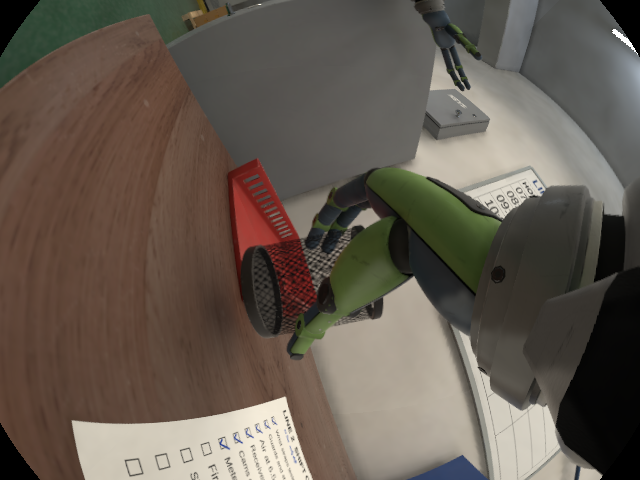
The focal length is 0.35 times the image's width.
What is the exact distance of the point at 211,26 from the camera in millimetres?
247

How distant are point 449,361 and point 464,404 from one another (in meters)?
0.162

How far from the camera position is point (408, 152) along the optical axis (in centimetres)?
75.6

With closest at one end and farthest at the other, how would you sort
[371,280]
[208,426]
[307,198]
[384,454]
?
[371,280] < [208,426] < [384,454] < [307,198]

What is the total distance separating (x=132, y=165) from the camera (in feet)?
0.423

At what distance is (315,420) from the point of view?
339mm

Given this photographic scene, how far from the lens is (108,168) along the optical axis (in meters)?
0.101

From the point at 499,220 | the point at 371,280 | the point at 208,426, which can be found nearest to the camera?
the point at 499,220

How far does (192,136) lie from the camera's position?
25.8cm

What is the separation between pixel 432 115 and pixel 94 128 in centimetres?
108.5

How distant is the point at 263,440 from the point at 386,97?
2.474 ft

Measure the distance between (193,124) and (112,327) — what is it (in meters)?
0.303

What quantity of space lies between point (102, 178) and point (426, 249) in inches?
7.41

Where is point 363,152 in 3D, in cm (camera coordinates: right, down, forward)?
(14.7, -29.6, 70.3)

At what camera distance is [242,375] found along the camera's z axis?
197mm

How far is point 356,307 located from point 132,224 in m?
0.162

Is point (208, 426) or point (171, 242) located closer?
point (208, 426)

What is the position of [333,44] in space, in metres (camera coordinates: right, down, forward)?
(0.030, -0.433, 0.357)

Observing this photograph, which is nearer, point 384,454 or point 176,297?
point 176,297

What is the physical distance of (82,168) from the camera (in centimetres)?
7.6

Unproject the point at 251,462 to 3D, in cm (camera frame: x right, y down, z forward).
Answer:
(-6.2, 20.3, 12.2)

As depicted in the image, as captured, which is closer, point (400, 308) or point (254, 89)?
point (254, 89)

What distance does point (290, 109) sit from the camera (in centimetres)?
49.1
